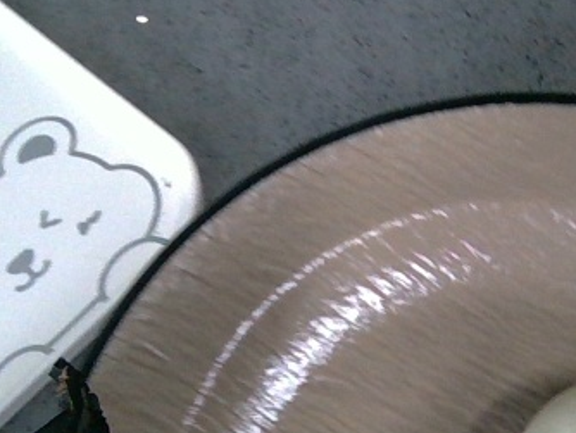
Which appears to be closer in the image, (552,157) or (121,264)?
(552,157)

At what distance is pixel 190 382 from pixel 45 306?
100 millimetres

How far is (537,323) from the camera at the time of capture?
0.180 m

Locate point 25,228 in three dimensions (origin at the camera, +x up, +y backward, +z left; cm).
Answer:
(-0.5, -28.2, 10.5)

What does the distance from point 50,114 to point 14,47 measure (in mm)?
53

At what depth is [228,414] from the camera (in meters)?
0.180

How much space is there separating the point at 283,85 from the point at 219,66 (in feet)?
0.107

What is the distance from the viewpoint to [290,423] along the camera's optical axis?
18.2 centimetres

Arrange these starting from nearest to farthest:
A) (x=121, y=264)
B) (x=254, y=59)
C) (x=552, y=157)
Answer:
1. (x=552, y=157)
2. (x=121, y=264)
3. (x=254, y=59)

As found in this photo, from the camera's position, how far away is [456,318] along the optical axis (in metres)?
0.187

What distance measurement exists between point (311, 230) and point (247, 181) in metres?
0.022

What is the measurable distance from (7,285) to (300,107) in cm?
13.2

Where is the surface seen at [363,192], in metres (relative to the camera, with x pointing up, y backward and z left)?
(0.007, -0.193, -0.021)

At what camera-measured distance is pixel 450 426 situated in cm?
17.5

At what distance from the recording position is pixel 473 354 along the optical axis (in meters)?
0.182

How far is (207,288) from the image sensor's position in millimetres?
187

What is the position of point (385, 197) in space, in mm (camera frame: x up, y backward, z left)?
(5, -193, -27)

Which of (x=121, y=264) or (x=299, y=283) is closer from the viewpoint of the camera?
(x=299, y=283)

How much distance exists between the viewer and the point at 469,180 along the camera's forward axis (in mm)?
189

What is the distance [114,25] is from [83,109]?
0.175ft

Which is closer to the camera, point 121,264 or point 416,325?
point 416,325

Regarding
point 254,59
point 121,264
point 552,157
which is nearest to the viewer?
point 552,157

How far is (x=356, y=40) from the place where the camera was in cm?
28.8
